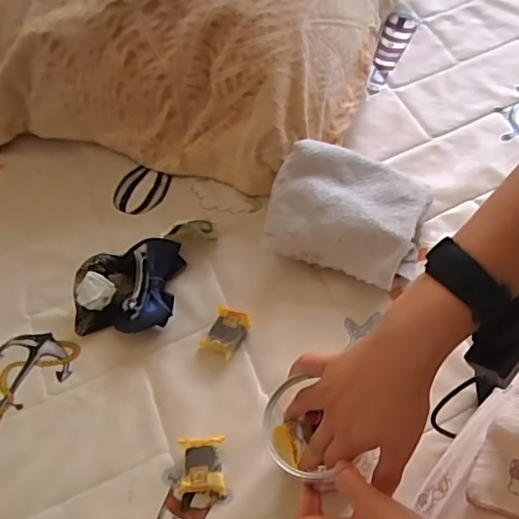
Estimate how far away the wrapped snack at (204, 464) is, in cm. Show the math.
Endpoints: (219, 436), (219, 499)
Actual span ≈ 6.0 cm
Span in the image = 499 − 436 = 63 px
Focal length ≈ 550 px
Distance from the camera = focal length × actual span ÷ span in the image = 550 × 6.0 ÷ 63 = 52.4 cm
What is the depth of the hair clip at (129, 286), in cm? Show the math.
Endpoints: (76, 271), (182, 271)
Actual span ≈ 11.6 cm
Span in the image = 182 − 76 = 106 px
Distance from the camera = focal length × actual span ÷ span in the image = 550 × 11.6 ÷ 106 = 60.2 cm
